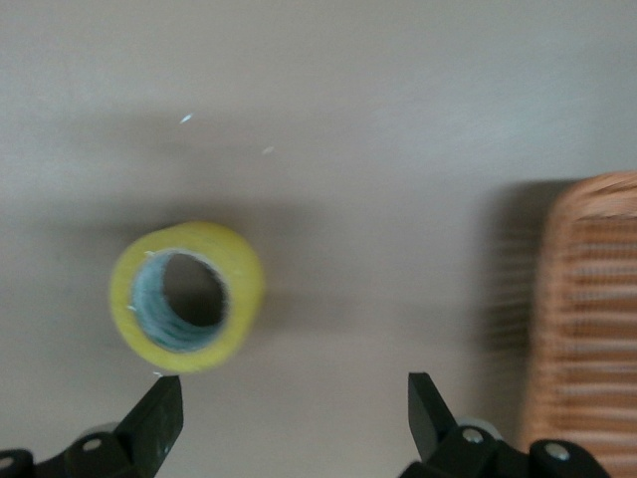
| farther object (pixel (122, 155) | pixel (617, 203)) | Pixel (122, 155). |
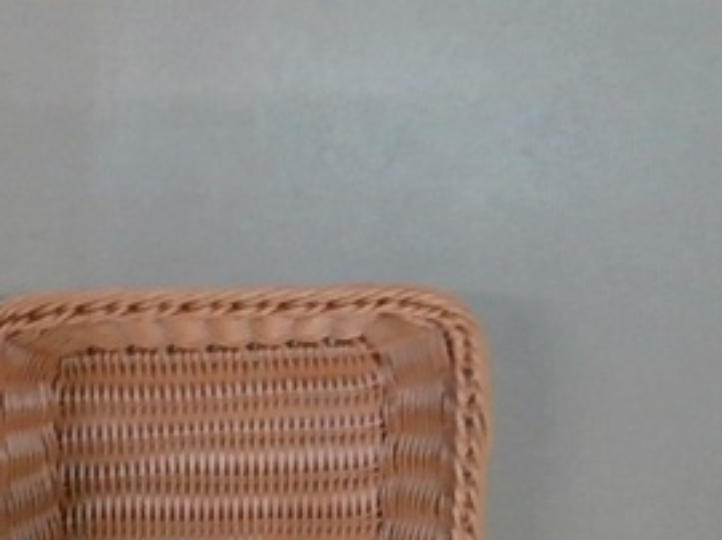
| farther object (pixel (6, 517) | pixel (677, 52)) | Pixel (677, 52). |
